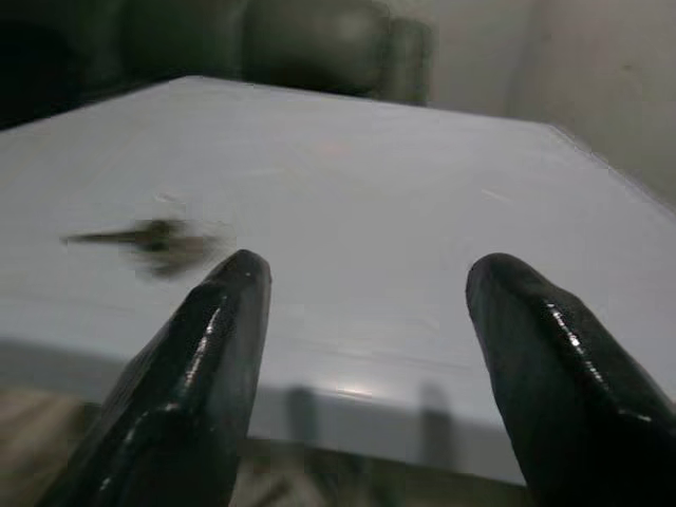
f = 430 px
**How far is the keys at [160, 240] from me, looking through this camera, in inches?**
12.1 in

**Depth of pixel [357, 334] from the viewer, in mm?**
234 mm

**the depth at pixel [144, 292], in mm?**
256 mm

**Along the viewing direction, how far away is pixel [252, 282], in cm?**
8.5 cm

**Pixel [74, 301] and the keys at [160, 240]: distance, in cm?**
7.6 cm

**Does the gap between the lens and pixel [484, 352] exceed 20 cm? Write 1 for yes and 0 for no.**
0

